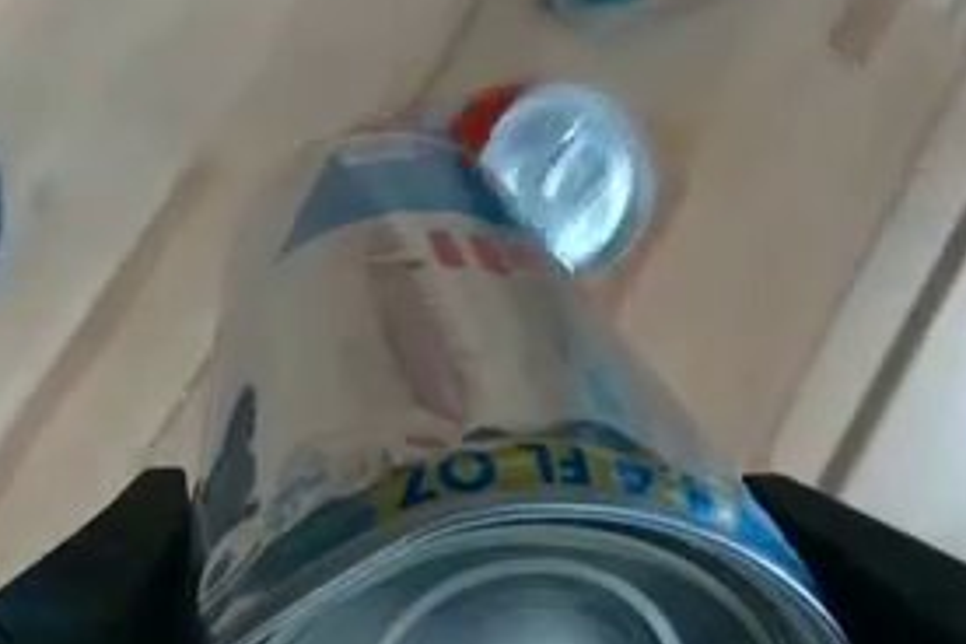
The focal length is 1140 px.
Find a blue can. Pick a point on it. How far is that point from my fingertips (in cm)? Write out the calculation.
Where the fingertips would meet: at (511, 531), depth ≈ 10.9 cm
Blue can: at (477, 635), depth ≈ 8.0 cm
Forward = object depth - fingertip depth = 8.0 - 10.9 = -2.9 cm
Right of the fingertips ≈ -0.5 cm
Down from the fingertips ≈ 0.2 cm
Total distance = sqrt(forward^2 + right^2 + down^2) = sqrt((-2.9)^2 + (-0.5)^2 + 0.2^2) = 2.9 cm
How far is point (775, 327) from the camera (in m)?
0.497
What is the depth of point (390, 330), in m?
0.104
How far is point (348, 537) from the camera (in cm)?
7.6
